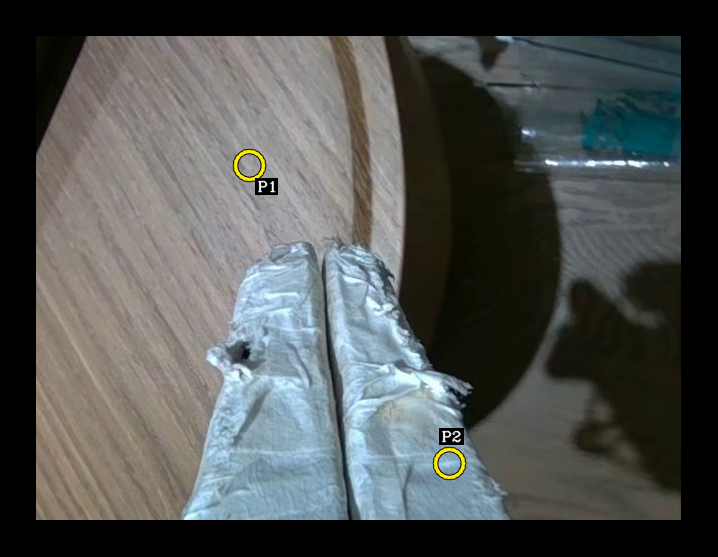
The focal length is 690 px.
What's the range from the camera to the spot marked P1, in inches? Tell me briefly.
9.0 inches or so.
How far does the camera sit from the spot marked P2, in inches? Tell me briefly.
Around 3.4 inches.
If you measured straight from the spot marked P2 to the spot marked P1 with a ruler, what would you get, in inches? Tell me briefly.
approx 6.3 inches
